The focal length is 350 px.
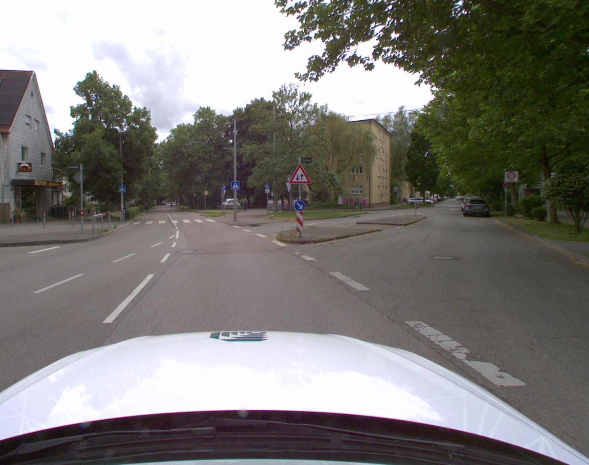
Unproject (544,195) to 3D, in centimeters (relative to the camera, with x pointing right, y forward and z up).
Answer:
(1007, 1634, 162)

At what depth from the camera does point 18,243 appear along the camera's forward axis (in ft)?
37.3

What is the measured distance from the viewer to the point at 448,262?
8.97 m

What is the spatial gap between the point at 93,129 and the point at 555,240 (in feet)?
99.7

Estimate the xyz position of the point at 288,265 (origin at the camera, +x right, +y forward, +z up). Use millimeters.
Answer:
(-223, 8368, -754)

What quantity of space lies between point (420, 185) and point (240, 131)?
32.6 m

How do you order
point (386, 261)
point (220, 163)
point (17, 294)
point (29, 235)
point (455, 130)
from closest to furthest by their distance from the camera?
point (17, 294) < point (386, 261) < point (29, 235) < point (455, 130) < point (220, 163)

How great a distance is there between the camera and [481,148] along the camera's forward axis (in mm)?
19429

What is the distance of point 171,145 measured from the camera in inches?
2240

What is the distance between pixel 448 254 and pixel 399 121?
240 ft

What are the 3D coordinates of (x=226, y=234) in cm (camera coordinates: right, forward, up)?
(-326, 1601, -9)

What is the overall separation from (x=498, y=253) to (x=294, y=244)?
5.76 m

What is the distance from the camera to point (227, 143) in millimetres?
57904

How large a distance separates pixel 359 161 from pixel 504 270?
40208 mm

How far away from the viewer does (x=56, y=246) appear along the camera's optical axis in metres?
11.4

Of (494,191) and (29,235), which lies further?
(494,191)

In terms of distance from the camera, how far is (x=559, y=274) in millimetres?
7893

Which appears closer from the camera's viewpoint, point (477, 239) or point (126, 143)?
point (477, 239)

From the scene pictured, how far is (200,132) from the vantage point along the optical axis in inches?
2318

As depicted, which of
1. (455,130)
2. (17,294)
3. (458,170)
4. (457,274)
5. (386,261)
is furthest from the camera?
(458,170)

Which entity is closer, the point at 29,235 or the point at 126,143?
the point at 29,235

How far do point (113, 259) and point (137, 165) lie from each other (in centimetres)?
2320

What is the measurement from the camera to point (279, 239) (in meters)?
13.5
